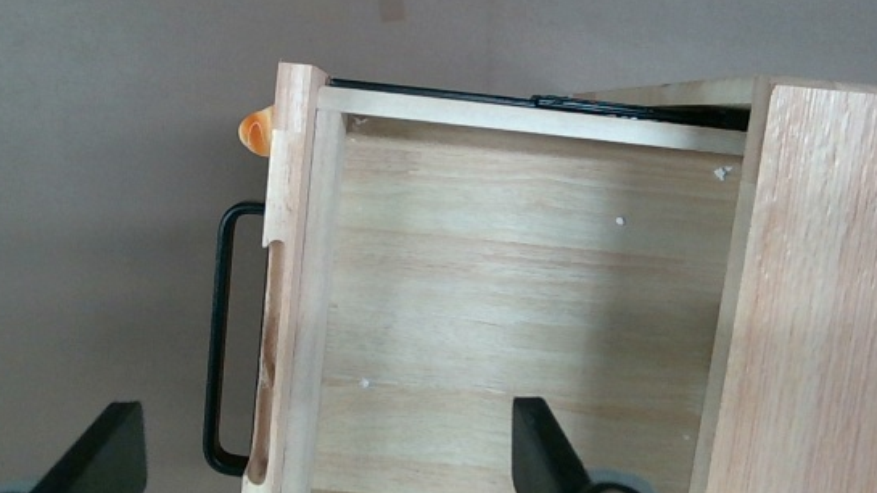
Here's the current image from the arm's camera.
**how far do I still have to push forward to be even with the black handle
[1] 38 cm
[2] 10 cm
[3] 19 cm
[4] 5 cm**
[3]

**Please give the horizontal and the vertical move that line up the jaws with the black handle.
[1] 7 cm left, then 15 cm up
[2] 7 cm right, then 15 cm down
[3] 7 cm right, then 15 cm up
[4] 7 cm left, then 15 cm down**
[4]

**How far are you from the drawer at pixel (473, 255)? Measure from the fingertips.
[1] 26 cm
[2] 47 cm
[3] 8 cm
[4] 14 cm**
[1]

